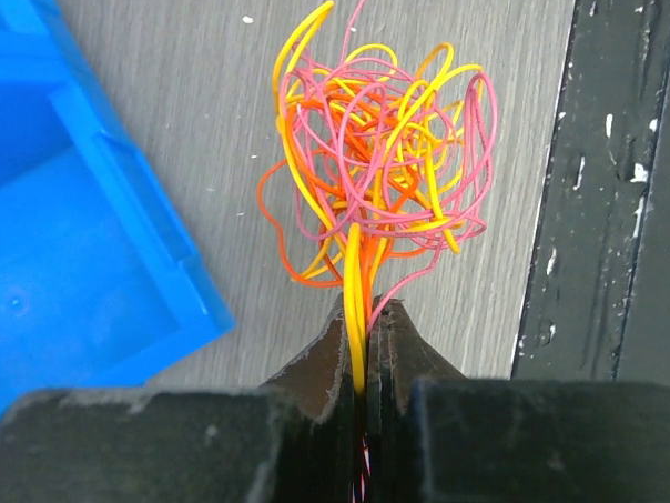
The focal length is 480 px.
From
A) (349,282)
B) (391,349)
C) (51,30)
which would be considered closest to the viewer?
(391,349)

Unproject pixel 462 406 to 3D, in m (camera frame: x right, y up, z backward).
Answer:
(0.009, -0.011, -0.033)

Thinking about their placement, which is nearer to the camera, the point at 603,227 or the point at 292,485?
the point at 292,485

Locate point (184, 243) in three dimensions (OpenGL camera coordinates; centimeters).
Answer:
(-7.9, 0.4, -26.3)

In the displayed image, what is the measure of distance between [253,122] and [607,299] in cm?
23.6

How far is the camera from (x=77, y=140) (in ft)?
0.782

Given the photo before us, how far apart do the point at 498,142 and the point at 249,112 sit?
149mm

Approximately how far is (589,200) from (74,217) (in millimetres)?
305

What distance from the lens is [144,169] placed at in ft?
0.875

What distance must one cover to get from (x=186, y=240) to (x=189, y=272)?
0.032 meters

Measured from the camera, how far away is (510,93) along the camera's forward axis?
276 millimetres

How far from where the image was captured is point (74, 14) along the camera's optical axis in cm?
29.4

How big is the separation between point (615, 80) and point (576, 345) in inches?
6.35

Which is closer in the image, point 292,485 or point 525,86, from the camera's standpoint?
point 292,485

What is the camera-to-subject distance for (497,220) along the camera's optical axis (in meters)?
0.278

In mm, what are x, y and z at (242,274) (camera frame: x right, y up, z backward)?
(-54, -14, -290)

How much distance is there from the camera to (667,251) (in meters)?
0.267

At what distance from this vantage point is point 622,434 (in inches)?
1.20

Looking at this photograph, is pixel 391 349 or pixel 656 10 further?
pixel 656 10

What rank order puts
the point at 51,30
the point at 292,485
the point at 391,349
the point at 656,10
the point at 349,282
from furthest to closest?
the point at 656,10, the point at 51,30, the point at 349,282, the point at 391,349, the point at 292,485

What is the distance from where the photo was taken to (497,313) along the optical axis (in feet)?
0.917

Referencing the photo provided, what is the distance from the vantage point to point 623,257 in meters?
0.272
